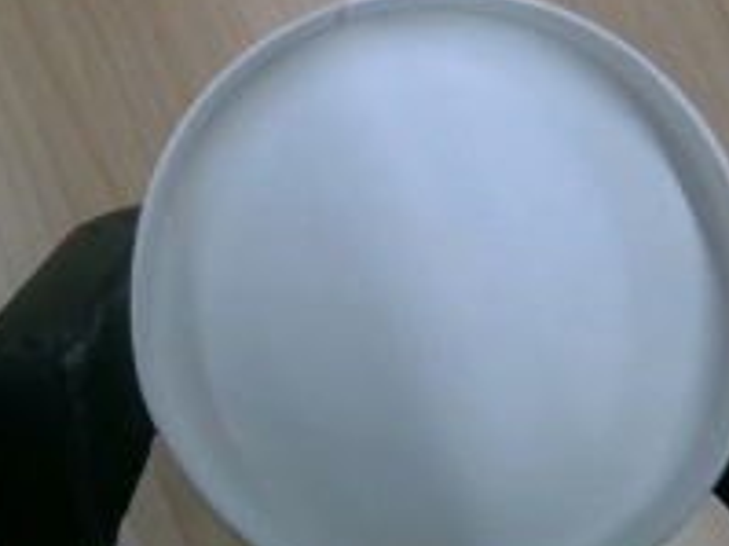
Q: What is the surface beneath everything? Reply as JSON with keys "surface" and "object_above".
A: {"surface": "light wood-grain surface", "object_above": "pale round rimmed object"}
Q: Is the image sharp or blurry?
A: Somewhat blurry
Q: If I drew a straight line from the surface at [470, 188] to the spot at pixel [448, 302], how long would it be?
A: About 1.1 cm.
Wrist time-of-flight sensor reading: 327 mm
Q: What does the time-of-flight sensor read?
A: The time-of-flight sensor reads 327 mm.
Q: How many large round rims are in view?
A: Just one
